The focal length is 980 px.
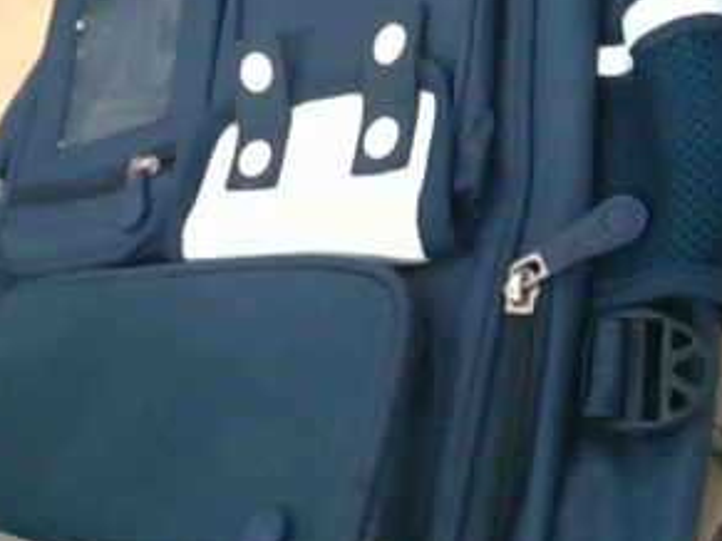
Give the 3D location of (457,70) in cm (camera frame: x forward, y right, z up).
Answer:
(30.4, 3.0, 6.3)

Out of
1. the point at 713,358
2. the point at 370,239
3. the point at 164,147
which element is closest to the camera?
the point at 713,358

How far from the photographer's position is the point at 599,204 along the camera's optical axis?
0.893 feet

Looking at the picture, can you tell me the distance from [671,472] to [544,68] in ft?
0.397

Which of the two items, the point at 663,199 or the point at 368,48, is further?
the point at 368,48

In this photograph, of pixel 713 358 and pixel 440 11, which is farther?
pixel 440 11

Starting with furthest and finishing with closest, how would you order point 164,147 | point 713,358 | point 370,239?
point 164,147
point 370,239
point 713,358

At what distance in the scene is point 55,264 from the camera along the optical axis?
40.6 cm

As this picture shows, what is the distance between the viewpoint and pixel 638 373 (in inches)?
9.70

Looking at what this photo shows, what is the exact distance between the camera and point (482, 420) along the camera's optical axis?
26.5cm

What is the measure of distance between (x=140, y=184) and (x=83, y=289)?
0.048m

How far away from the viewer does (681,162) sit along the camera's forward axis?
0.252 meters

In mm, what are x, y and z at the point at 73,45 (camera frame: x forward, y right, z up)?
(469, -141, 110)

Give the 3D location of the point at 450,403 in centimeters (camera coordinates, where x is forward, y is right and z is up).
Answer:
(26.9, 2.4, -3.6)

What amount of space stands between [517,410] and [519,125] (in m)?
0.084

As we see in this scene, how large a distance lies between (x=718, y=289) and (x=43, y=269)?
28.0cm

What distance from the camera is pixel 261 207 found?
1.117 feet

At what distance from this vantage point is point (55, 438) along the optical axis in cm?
34.2

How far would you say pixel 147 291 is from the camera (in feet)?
1.149

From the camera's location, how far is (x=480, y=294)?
0.917 ft

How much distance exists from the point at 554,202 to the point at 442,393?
0.202 feet

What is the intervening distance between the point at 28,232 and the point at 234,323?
159mm

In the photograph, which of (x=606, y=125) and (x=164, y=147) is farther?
(x=164, y=147)
